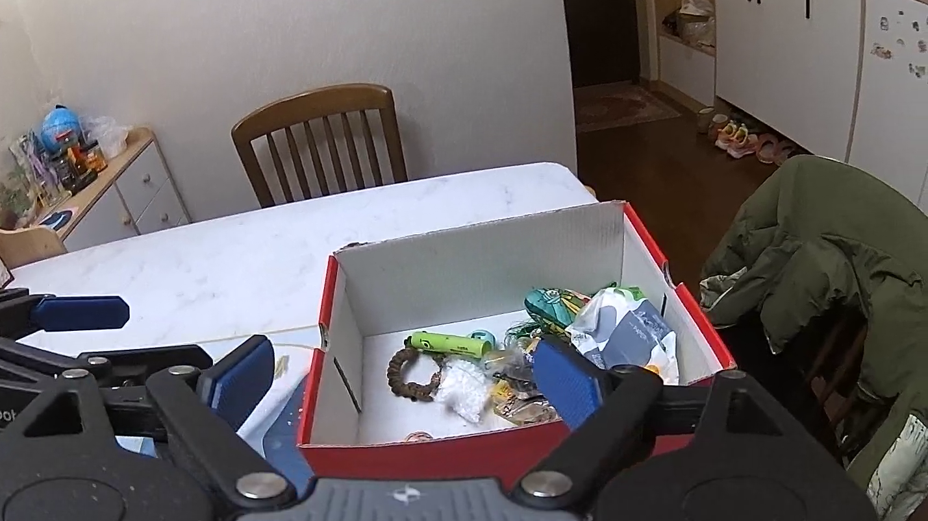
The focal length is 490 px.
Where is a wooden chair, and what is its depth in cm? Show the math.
Location: (323, 138)
Opposite edges: (238, 157), (399, 128)
Apparent size = sqrt((399 - 238)^2 + (157 - 128)^2) = 164 px
Actual size ≈ 44.2 cm
Distance from the camera = focal length * actual size / apparent size = 490 * 44.2 / 164 = 132.1 cm
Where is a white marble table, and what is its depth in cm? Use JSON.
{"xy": [202, 261], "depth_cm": 68.4}
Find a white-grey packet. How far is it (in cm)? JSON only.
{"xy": [631, 329], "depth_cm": 33.4}
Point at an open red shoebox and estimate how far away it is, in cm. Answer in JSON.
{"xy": [430, 456], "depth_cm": 26.3}
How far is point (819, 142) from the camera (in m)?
1.471
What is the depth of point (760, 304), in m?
0.642
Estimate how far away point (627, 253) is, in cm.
42.2
